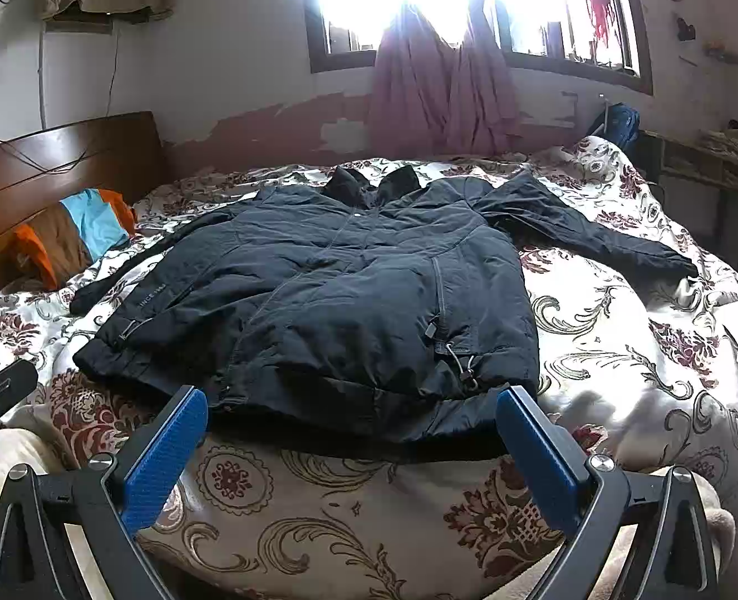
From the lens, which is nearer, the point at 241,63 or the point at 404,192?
the point at 404,192

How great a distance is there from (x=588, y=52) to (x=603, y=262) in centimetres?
148.0

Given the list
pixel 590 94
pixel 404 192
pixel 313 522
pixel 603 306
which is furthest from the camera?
pixel 590 94

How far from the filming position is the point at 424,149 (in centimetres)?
129.9

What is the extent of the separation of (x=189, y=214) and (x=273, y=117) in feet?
1.97

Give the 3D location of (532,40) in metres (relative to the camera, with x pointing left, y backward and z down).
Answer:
(-0.757, -1.068, -1.139)

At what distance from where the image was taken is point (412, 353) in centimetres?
23.9

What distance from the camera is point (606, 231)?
43.4 centimetres

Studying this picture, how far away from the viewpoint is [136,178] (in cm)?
114.6

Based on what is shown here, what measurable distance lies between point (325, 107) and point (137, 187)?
2.898 ft

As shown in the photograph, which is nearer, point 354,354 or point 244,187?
point 354,354

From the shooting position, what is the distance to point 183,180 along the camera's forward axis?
131.7 cm

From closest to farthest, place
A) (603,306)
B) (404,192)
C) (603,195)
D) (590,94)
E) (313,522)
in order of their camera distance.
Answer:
(313,522) < (603,306) < (404,192) < (603,195) < (590,94)

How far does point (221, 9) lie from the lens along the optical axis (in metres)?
1.02

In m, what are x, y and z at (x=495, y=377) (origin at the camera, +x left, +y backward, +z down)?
(-0.082, -0.208, 0.050)

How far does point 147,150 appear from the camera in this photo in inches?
47.58

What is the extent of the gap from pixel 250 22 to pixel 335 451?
1.65 metres

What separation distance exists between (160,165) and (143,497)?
5.602 ft

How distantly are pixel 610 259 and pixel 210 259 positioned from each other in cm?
53.8

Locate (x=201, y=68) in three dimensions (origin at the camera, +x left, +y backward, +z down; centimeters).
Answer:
(75.5, -116.8, -106.6)

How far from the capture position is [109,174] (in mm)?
982

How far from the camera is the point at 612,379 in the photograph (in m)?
0.23

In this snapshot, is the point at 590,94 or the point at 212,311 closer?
the point at 212,311
